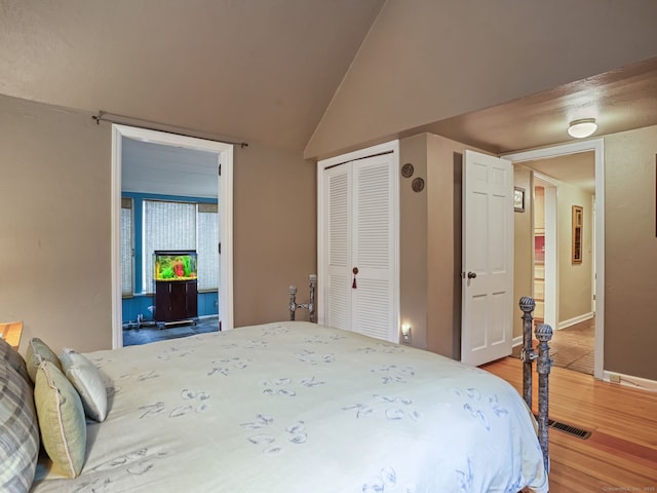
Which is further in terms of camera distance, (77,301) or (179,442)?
(77,301)

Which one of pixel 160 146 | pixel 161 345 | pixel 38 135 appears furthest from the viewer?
pixel 160 146

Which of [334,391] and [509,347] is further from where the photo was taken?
[509,347]

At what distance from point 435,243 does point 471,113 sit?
1160mm

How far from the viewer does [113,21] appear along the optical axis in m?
2.47

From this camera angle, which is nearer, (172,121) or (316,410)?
(316,410)

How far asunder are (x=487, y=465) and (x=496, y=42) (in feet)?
8.43

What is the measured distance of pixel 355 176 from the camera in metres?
3.95

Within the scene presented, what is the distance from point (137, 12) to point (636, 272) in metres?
4.47

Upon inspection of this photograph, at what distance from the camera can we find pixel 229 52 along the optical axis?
2984 mm

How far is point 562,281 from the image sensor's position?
18.1ft

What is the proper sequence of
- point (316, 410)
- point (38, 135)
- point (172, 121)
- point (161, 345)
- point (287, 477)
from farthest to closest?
point (172, 121) > point (38, 135) > point (161, 345) > point (316, 410) > point (287, 477)

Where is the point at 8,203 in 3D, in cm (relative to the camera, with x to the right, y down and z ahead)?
(-223, -30, 256)

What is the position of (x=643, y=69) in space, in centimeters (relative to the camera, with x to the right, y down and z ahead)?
(176, -99, 206)

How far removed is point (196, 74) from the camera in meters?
3.02

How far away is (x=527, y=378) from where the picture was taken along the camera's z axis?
1.73m

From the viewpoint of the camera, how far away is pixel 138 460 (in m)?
0.92

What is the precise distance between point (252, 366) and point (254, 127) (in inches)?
109

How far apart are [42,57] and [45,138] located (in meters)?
0.55

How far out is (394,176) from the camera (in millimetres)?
3572

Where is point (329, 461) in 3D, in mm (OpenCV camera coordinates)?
(1, 543, 928)

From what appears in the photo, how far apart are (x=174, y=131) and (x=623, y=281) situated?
427cm

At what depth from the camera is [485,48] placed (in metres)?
2.58
